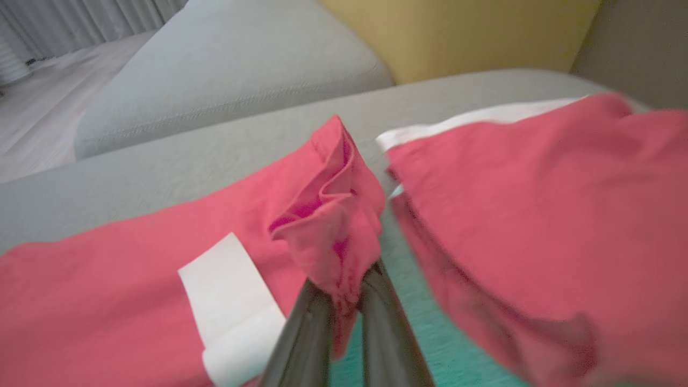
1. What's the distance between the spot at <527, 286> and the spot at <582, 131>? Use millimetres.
Approx. 97 millimetres
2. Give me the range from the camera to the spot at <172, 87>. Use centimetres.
Approx. 41.9 centimetres
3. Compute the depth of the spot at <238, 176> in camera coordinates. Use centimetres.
Approx. 19.4 centimetres
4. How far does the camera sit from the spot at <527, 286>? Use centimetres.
Approx. 9.1 centimetres
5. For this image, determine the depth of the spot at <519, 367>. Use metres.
Approx. 0.098 metres
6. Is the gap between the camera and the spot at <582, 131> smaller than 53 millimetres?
Nope
